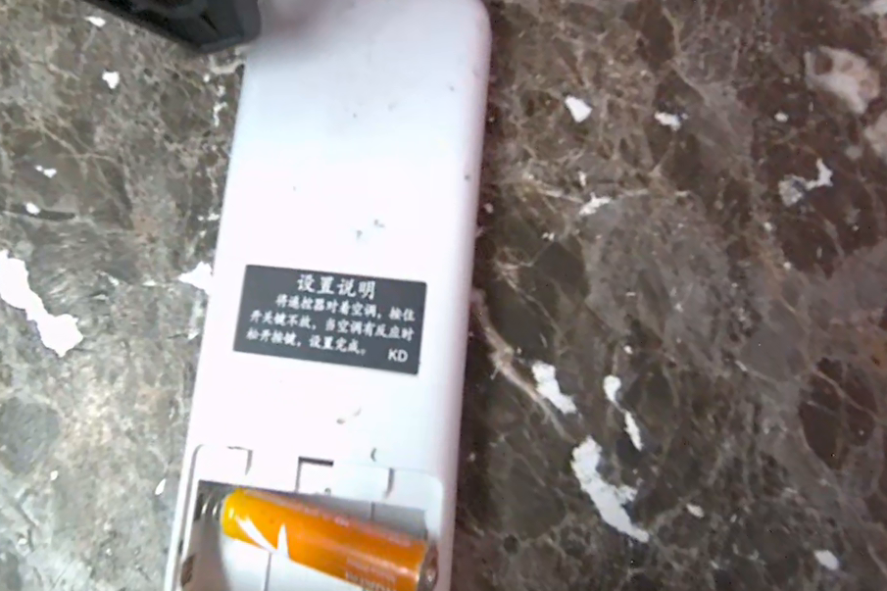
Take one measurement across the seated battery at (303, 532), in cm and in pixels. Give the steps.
Physical size ≈ 4.1 cm
Edge pixels: (224, 504), (431, 577)
Size in pixels = √((431 - 224)² + (577 - 504)²) = 219 px
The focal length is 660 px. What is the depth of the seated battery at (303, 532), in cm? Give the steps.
Depth = focal length · physical size / size in pixels = 660 · 4.1 / 219 = 12.4 cm
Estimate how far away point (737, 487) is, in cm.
13.5
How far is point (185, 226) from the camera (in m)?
0.158
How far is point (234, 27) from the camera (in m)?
0.128
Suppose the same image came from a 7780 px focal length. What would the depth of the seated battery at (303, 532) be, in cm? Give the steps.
Depth = focal length · physical size / size in pixels = 7780 · 4.1 / 219 = 145.7 cm
